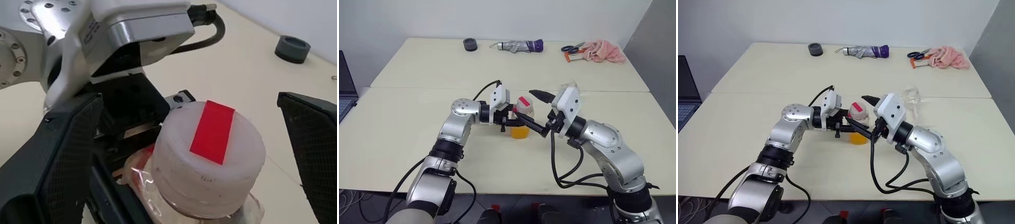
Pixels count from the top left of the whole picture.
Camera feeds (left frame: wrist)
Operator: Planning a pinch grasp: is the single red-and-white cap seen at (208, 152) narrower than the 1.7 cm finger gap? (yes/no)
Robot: no
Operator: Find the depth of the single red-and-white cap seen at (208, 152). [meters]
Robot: 0.103 m
